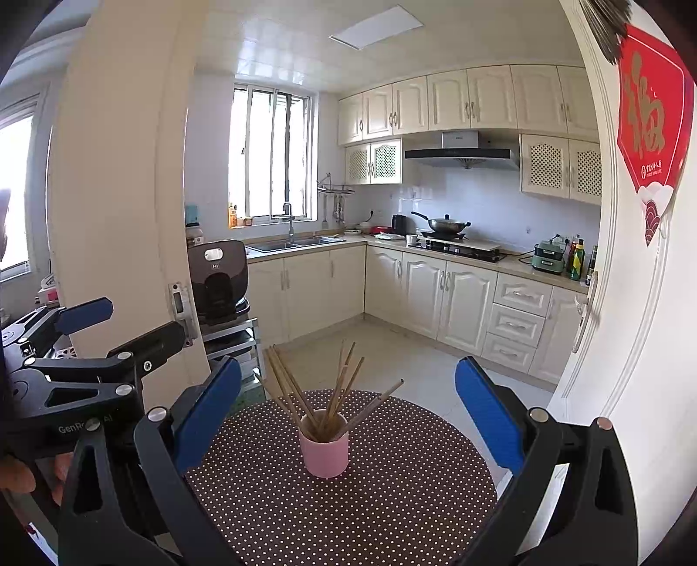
<question>Measure the straight-line distance from the point at <537, 360> to the point at <283, 159>. [m]</question>
<answer>2.66 m</answer>
<question>Quick one: depth of the point at <392, 222> in m?</question>
<answer>2.60 m</answer>
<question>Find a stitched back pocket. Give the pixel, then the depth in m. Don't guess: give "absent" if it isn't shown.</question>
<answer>absent</answer>
<question>Which is the more distant of the point at <500, 397> and the round table near <270, 510>? Don't guess: give "absent" if it isn't shown.</question>
<answer>The round table near <270, 510></answer>
<question>Along the viewing direction, how far away is the pink cup in m? Don't guess: give "absent" if it isn't shown.</question>
<answer>0.34 m</answer>
